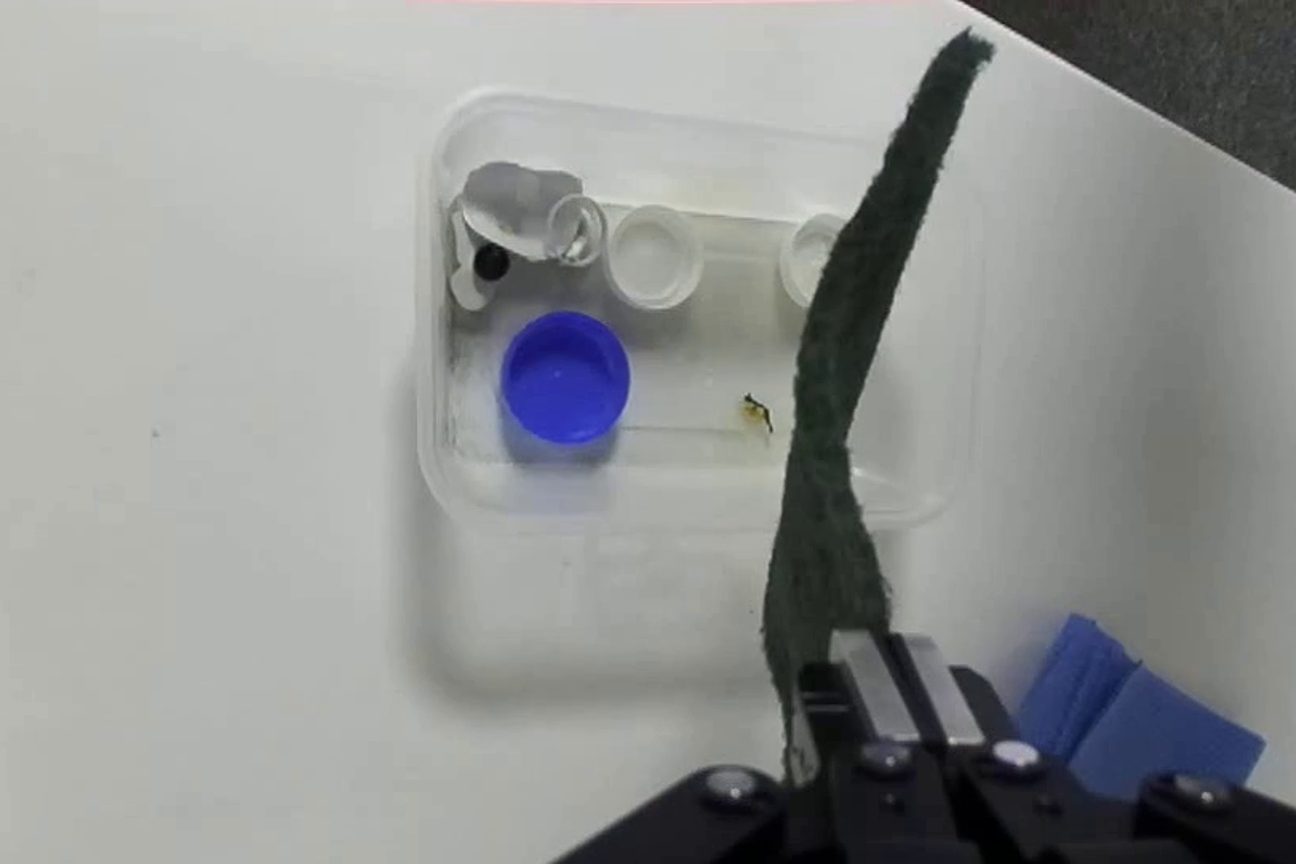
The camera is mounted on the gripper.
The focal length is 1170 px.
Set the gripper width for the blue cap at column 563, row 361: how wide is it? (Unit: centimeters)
3.8 centimeters
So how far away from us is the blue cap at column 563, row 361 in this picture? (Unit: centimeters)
35.1 centimeters
